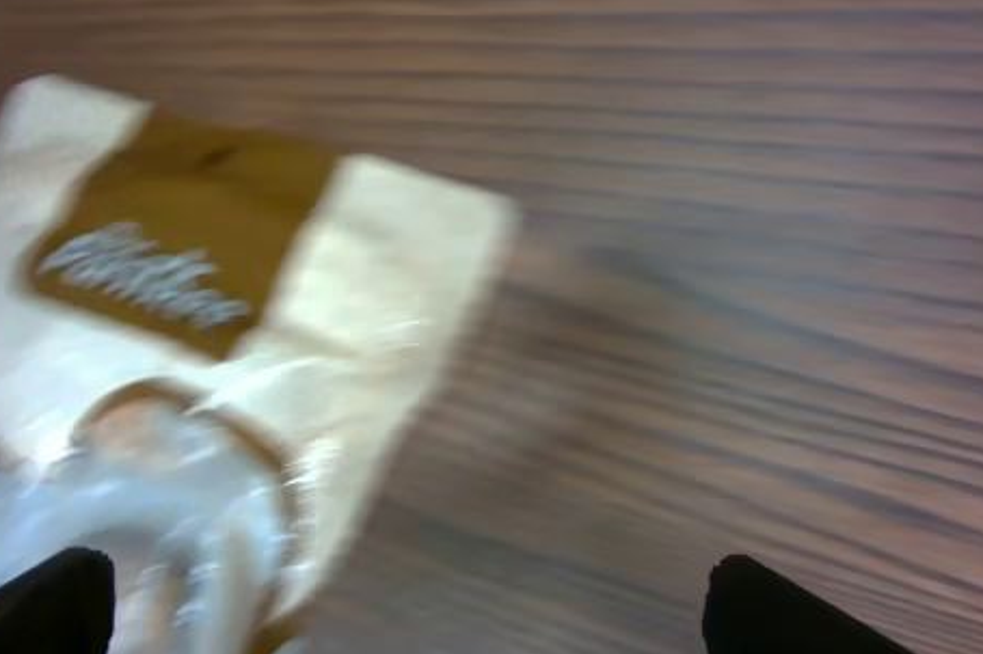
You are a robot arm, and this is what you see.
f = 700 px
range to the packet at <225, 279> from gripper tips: 99 mm.
